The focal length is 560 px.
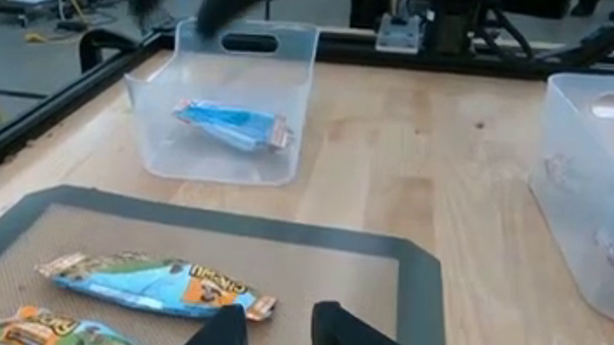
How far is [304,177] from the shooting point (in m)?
0.46

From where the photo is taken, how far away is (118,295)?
298mm

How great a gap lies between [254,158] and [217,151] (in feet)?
0.10

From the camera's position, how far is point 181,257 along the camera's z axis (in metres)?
0.35

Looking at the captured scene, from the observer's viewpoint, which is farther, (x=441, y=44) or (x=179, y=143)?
(x=441, y=44)

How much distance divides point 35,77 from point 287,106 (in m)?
3.10

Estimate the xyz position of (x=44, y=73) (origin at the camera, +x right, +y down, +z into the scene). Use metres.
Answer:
(-1.540, -0.585, 3.152)

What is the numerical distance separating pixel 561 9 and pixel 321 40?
44.2cm

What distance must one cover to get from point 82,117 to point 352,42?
37.0 cm

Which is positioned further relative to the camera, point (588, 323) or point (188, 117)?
point (188, 117)

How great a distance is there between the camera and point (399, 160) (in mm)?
495

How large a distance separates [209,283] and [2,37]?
13.523 ft

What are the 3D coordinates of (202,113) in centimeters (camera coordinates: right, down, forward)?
(-8.1, -4.5, 42.7)

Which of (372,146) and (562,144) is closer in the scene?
(562,144)

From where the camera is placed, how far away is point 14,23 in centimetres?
404.1

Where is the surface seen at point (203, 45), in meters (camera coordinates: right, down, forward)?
(-0.109, -0.131, 0.587)

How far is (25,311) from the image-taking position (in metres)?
0.27

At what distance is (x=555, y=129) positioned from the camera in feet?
1.37

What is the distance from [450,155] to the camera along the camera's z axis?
0.51 m

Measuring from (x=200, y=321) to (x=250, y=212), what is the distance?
0.392ft

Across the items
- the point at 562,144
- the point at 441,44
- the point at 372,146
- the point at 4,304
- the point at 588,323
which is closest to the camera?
the point at 4,304

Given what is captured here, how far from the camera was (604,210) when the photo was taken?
0.33m

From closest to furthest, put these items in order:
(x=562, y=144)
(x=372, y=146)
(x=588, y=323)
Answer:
(x=588, y=323), (x=562, y=144), (x=372, y=146)
